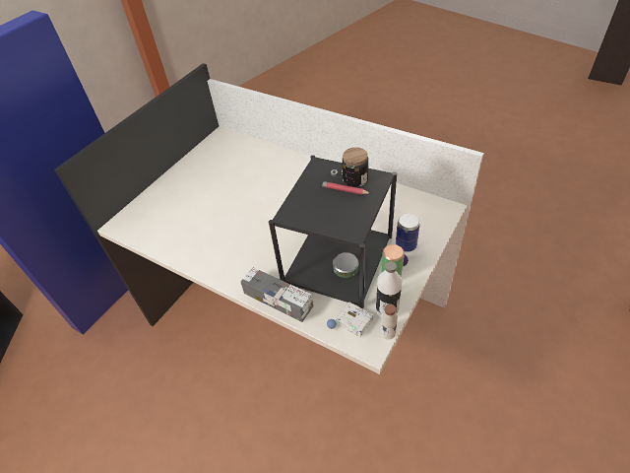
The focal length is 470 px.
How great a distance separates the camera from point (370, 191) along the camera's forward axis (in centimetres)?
138.7

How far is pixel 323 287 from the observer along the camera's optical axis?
1.507 m

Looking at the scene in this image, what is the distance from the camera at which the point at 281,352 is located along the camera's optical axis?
2127 mm

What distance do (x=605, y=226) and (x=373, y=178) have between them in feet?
5.710

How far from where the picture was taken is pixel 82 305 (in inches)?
86.25

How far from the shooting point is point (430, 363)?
2042mm

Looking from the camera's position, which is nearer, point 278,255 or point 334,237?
point 334,237

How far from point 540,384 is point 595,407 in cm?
20.5

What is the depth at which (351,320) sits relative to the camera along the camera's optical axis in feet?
4.598

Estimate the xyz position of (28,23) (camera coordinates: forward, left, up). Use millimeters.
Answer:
(1569, 960, 713)

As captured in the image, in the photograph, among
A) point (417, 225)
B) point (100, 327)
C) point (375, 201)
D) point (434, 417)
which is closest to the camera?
point (375, 201)

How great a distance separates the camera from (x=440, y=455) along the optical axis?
1787mm

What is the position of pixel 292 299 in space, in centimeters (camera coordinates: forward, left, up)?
(142.1, 6.7, -18.9)

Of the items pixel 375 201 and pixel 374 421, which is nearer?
pixel 375 201

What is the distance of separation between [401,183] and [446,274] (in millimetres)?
495

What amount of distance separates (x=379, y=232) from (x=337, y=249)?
0.168 m

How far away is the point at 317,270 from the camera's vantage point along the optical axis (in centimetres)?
155.4
